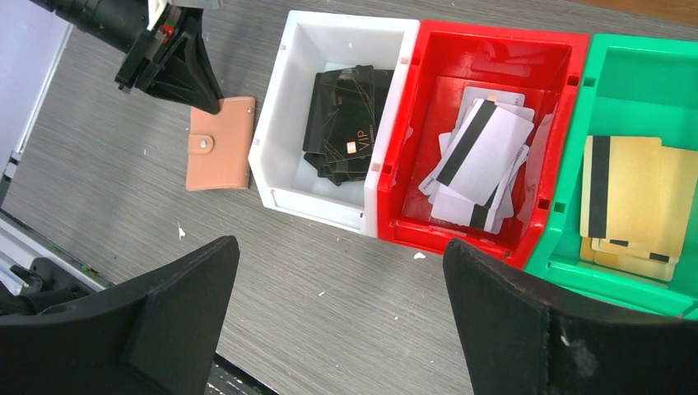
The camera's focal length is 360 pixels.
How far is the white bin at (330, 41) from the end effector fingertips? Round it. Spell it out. twenty-five centimetres
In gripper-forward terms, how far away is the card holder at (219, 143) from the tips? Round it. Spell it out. twenty-two centimetres
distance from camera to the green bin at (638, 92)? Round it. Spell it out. twenty-eight centimetres
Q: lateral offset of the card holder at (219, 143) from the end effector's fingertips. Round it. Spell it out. left by fourteen centimetres
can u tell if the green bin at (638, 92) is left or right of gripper right
